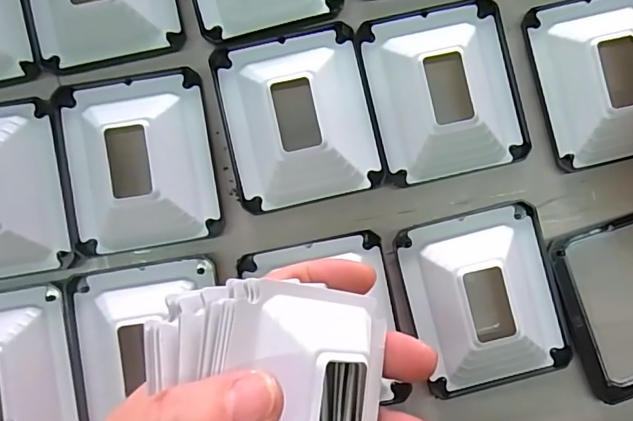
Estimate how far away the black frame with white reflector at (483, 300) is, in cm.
23.1
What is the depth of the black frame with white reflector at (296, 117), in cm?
23.0
